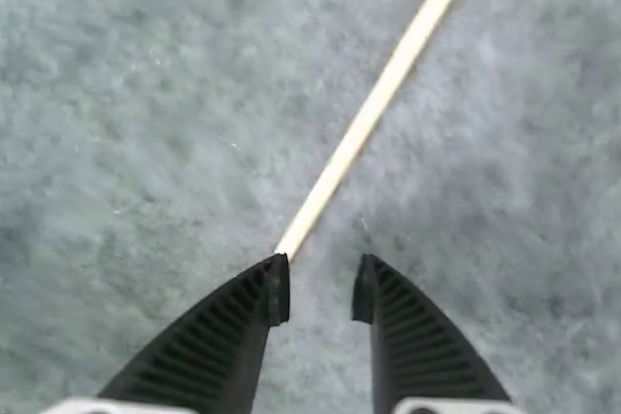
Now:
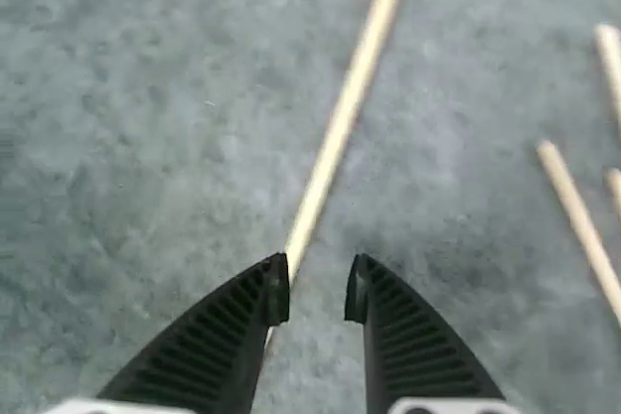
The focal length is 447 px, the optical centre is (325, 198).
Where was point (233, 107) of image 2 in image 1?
[259, 144]
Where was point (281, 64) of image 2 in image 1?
[306, 88]
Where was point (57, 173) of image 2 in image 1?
[81, 238]
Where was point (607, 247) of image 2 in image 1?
out of view
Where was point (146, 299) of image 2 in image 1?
hidden
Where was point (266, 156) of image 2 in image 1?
[302, 193]
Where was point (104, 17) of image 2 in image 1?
[105, 64]
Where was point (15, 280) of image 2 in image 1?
[56, 353]
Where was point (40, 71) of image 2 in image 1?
[46, 133]
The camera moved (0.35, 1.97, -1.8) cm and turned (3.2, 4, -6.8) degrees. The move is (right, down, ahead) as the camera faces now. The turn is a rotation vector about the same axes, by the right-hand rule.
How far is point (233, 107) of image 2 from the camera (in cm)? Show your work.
Same point in image 1: (259, 144)
Lens distortion: small
Without the rotation = (259, 144) rotated by (-3.2, -4, 6.8) degrees = (233, 159)
Shift in y = 159 - 107 = 52 px
Pixels from centre = 159 - 198 = -39 px
Depth = (focal length × move down - pixels from centre × move ahead) / shift = (447 × 1.97 - (-39) × (-1.8)) / 52 = (880.59 - 70.2) / 52 = 810.39 / 52 = 15.6 cm
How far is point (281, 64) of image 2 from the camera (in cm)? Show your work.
Same point in image 1: (306, 88)
Lens distortion: small
Without the rotation = (306, 88) rotated by (-3.2, -4, 6.8) degrees = (287, 110)
Shift in y = 110 - 64 = 46 px
Pixels from centre = 110 - 198 = -88 px
Depth = (focal length × move down - pixels from centre × move ahead) / shift = (447 × 1.97 - (-88) × (-1.8)) / 46 = (880.59 - 158.4) / 46 = 722.19 / 46 = 15.7 cm
